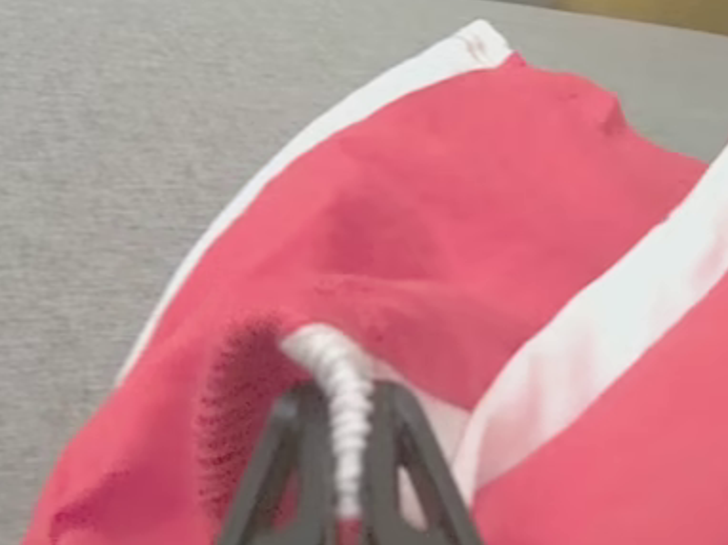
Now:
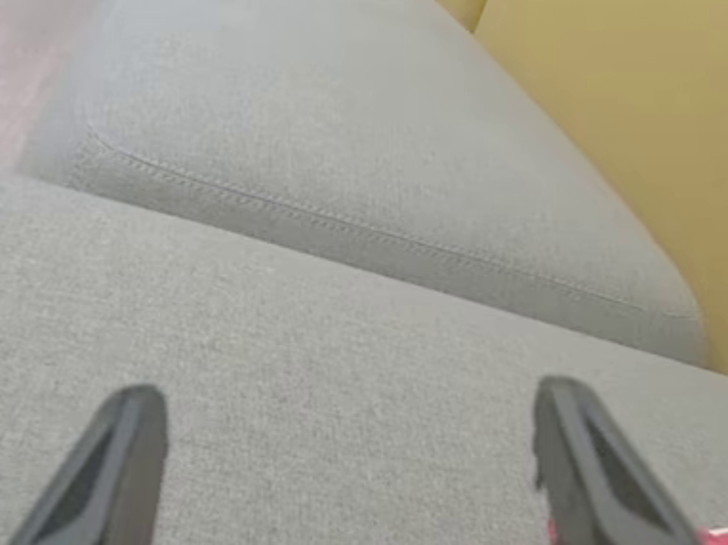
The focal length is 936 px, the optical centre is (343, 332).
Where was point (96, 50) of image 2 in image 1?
out of view
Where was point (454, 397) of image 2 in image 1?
[292, 122]
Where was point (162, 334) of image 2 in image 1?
out of view
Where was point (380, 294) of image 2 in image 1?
out of view
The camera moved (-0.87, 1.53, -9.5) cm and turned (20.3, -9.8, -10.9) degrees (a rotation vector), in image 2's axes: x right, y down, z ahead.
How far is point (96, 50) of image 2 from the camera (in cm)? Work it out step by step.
Match in image 1: out of view, so can't triangulate
Depth by eye ≈ 78.8 cm
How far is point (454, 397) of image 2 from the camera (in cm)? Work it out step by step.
Match in image 1: (292, 122)
Lens distortion: small
Without the rotation = (292, 122) rotated by (-20.3, 9.8, 10.9) degrees = (462, 466)
Shift in y = 466 − 397 = 69 px
Pixels from centre = 466 − 332 = 134 px
Depth = (focal length × move down − pixels from centre × move ahead) / shift = (936 × 1.53 − 134 × (-9.5)) / 69 = (1432.08 − (-1273)) / 69 = 2705.08 / 69 = 39.2 cm
